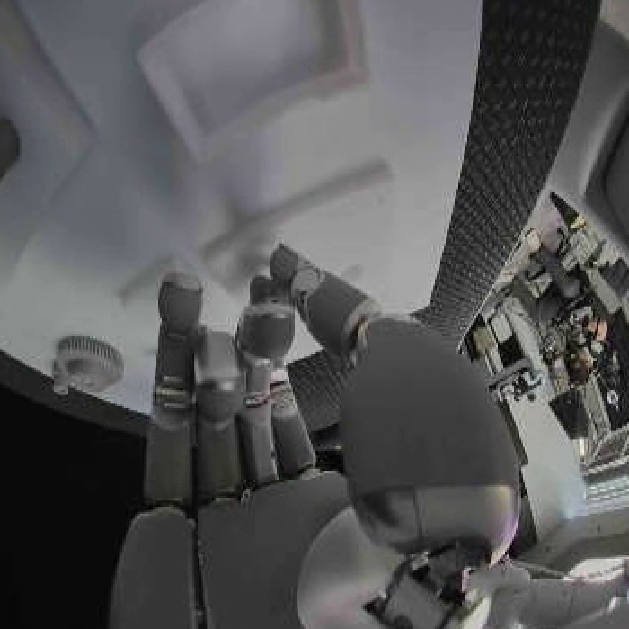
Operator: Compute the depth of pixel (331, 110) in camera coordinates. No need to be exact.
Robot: Close to 9 cm.
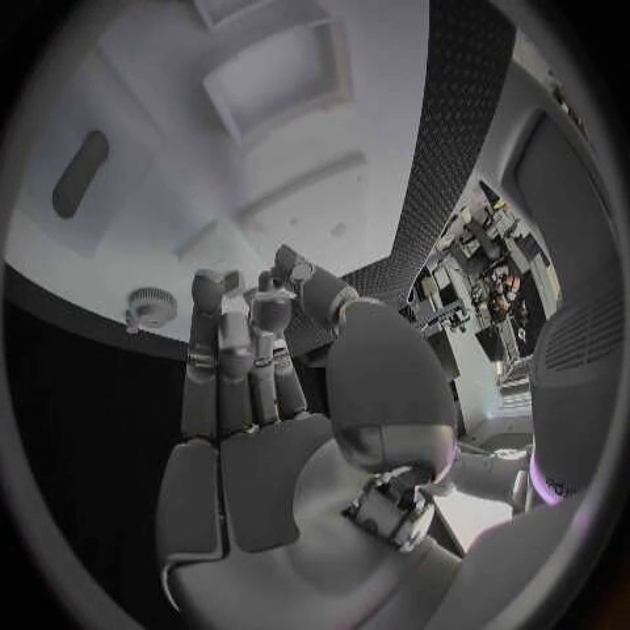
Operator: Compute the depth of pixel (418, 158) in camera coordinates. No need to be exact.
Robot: Close to 12 cm.
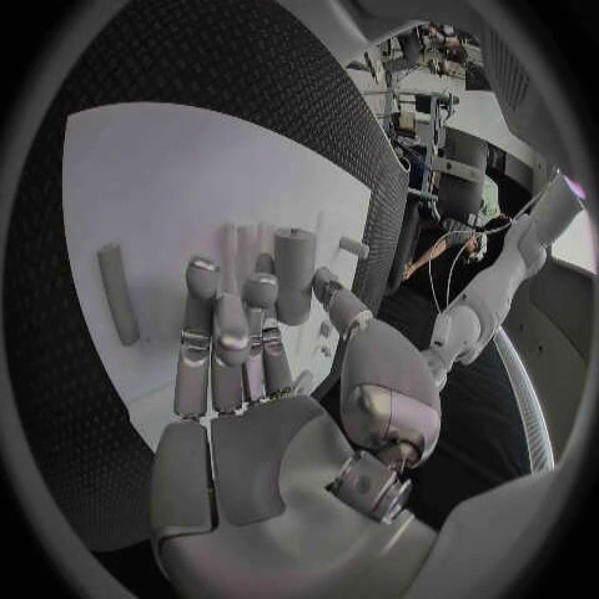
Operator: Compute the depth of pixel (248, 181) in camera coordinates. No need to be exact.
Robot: Close to 12 cm.
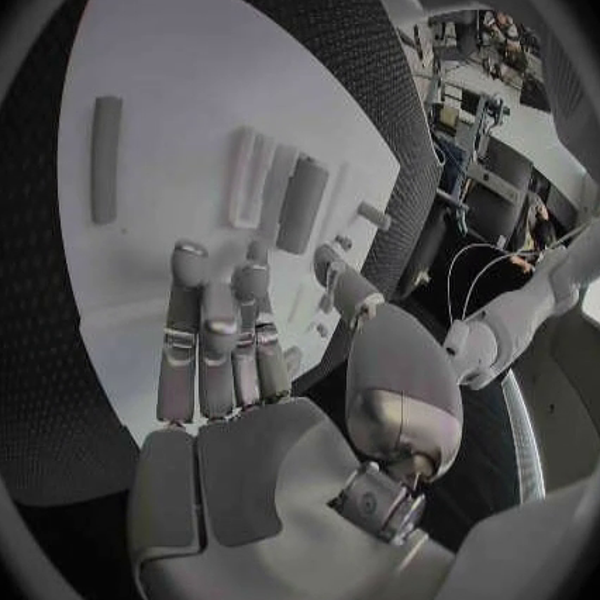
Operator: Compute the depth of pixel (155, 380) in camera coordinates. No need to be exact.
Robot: Close to 14 cm.
